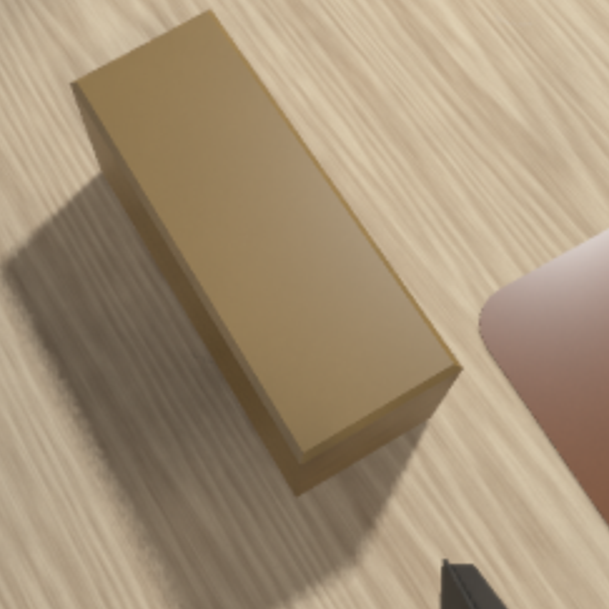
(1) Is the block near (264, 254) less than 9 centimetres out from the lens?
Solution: No.
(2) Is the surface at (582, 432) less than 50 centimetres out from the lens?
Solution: Yes.
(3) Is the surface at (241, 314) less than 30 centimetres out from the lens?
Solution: Yes.
